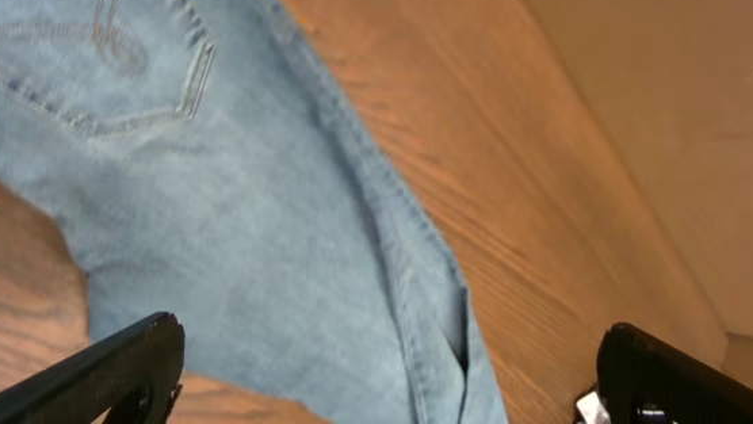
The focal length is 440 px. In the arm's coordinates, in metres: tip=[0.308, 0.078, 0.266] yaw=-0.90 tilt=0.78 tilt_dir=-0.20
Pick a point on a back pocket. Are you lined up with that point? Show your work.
Back pocket: at (84, 33)
Where the gripper would land if lowered straight down: (162, 230)
Error right in the image ≈ -0.049 m
Error up in the image ≈ 0.133 m
Image right, in the arm's axes = (cos(yaw), sin(yaw)) = (cos(-0.90), sin(-0.90)) = (0.622, -0.783)
Image up, in the arm's axes = (-sin(yaw), cos(yaw)) = (0.783, 0.622)
Move = error right × image right + error up × image up = -0.049 × (0.622, -0.783) + 0.133 × (0.783, 0.622) = (0.074, 0.121) m
Goal = tip + move = (0.308, 0.078) + (0.074, 0.121) = (0.382, 0.199) m
Length of the move = √(0.074² + 0.121²) = 0.142 m
Lined up (within 0.02 m)? 0.142 ≥ 0.02, so no
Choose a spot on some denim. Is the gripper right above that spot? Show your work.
Denim: at (159, 117)
Where the gripper would land if lowered straight down: (162, 230)
Error right in the image ≈ -0.003 m
Error up in the image ≈ 0.082 m
Image right, in the arm's axes = (cos(yaw), sin(yaw)) = (cos(-0.90), sin(-0.90)) = (0.622, -0.783)
Image up, in the arm's axes = (-sin(yaw), cos(yaw)) = (0.783, 0.622)
Move = error right × image right + error up × image up = -0.003 × (0.622, -0.783) + 0.082 × (0.783, 0.622) = (0.062, 0.053) m
Goal = tip + move = (0.308, 0.078) + (0.062, 0.053) = (0.370, 0.131) m
Length of the move = √(0.062² + 0.053²) = 0.082 m
Lined up (within 0.02 m)? 0.082 ≥ 0.02, so no
